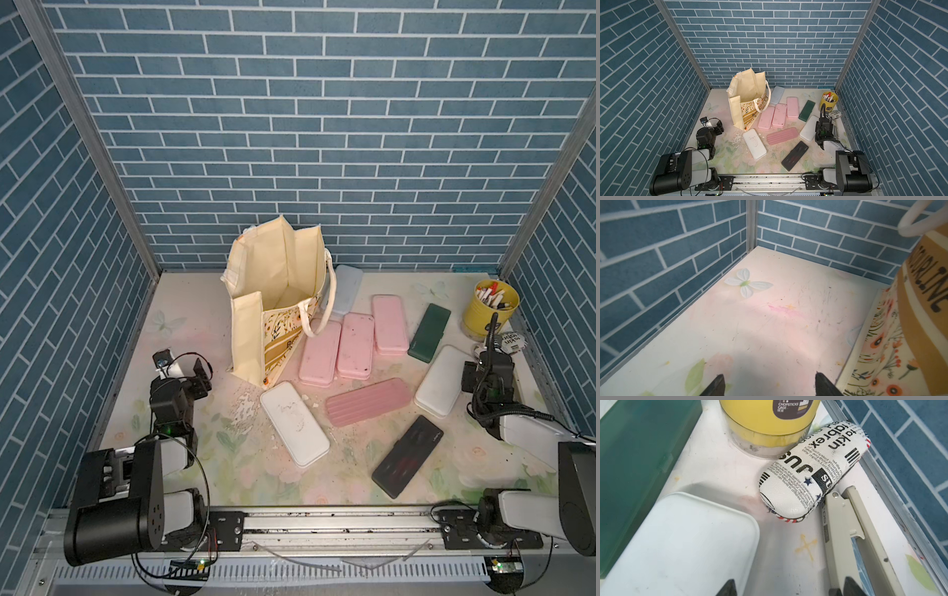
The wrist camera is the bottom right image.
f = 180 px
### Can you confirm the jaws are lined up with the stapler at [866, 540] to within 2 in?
Nope.

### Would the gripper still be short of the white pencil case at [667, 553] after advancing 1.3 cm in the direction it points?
Yep.

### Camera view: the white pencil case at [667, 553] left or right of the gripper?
left

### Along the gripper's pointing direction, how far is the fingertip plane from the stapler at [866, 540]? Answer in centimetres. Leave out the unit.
6.5

